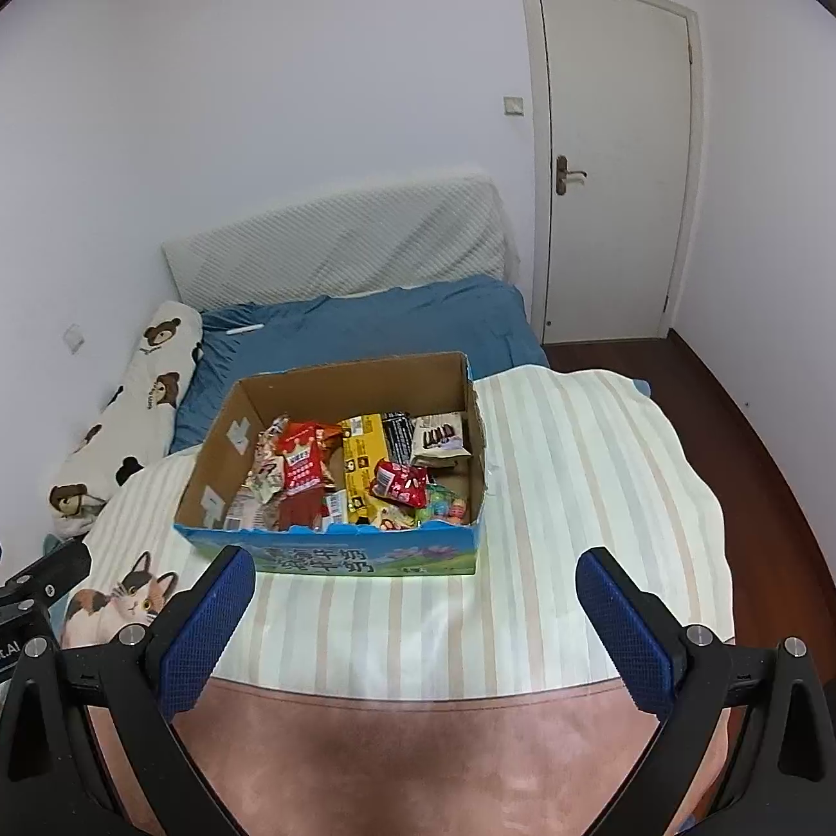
Looking at the picture, what's the actual width of the small red candy bag, in centimetres? Return JSON.
=> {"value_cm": 5.9}
how far away is the small red candy bag from the camera in this shot
I need it in centimetres. Return JSON.
=> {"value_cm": 42.8}
Checking: how far is the pale cookie packet from my camera right now, in centimetres? Return JSON.
=> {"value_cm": 48.3}
